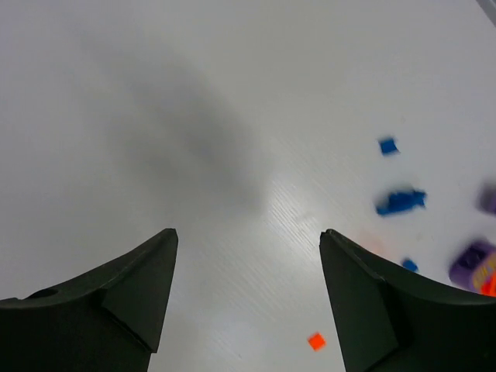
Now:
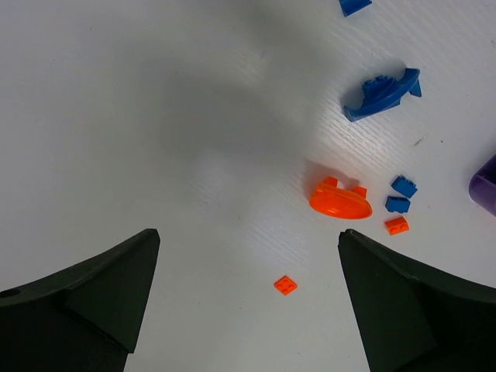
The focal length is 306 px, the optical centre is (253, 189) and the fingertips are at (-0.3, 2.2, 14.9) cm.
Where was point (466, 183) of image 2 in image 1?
[447, 269]
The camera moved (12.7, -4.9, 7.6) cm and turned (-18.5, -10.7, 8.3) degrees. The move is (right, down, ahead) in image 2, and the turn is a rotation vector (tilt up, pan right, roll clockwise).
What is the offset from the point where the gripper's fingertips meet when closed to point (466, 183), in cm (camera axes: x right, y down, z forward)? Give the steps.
Same point in image 1: (447, 269)
Lens distortion: small
Without the rotation = (447, 269) rotated by (18.5, 10.7, -8.3) degrees = (538, 136)
Disparity in x = 538 − 466 = 72 px
Pixels from centre = 538 − 253 = 285 px
Depth = (focal length × move right − pixels from centre × move ahead) / disparity = (306 × 12.7 − 285 × 7.6) / 72 = (3886.2 − 2166) / 72 = 1720.2 / 72 = 23.9 cm
Right of the camera ≈ 16.8 cm
Down from the camera ≈ -0.5 cm
Offset = (right, down, depth) − fingertips = (16.8, -0.5, 23.9) − (-0.3, 2.2, 14.9) = (17.1, -2.7, 9.0) cm
Between the fingers? no
